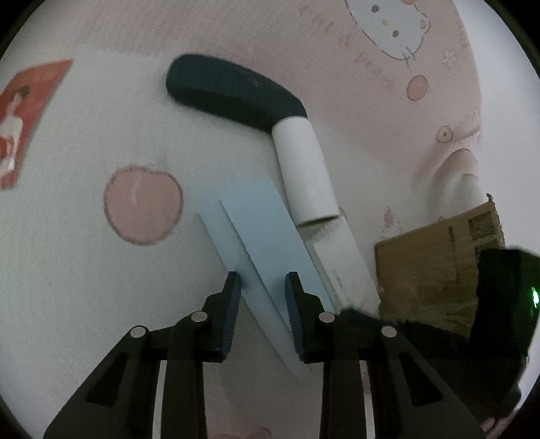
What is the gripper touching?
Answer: Its dark fingers appear to be at or touching the flat light blue item, though a firm grip isn't clear.
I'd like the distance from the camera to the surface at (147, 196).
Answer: 118 mm.
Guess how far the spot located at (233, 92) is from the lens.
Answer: 150 mm.
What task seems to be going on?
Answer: The gripper seems to be reaching for a flat light blue item, perhaps to pick it up.
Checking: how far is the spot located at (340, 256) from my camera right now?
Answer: 206 mm.
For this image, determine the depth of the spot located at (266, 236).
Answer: 127 mm.
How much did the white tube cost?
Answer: The photo can't show what it cost, so I can't tell.
